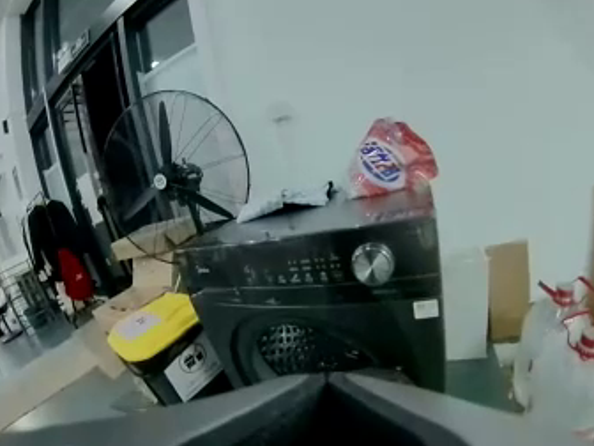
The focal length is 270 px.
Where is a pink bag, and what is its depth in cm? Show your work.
Location: (395, 156)
Edge pixels: (354, 158), (434, 158)
Span in pixels = 434 - 354 = 80 px
Physical span ~ 20.0 cm
Distance from the camera = focal length * physical span / span in pixels = 270 * 20.0 / 80 = 67.5 cm
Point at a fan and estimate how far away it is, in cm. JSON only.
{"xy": [175, 169], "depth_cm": 108.8}
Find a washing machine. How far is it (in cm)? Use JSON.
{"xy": [317, 269], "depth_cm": 46.0}
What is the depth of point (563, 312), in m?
0.69
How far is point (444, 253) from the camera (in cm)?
113.0
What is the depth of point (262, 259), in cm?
49.6
